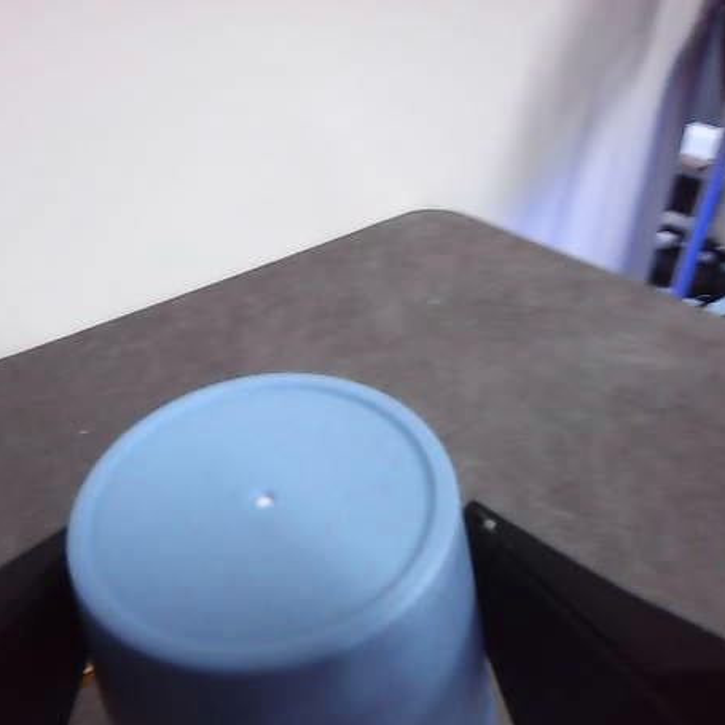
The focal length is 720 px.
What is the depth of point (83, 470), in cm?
51.9
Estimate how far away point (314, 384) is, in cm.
11.6
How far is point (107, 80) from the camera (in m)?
0.57
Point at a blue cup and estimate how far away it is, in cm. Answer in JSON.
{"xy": [271, 572], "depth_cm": 9.2}
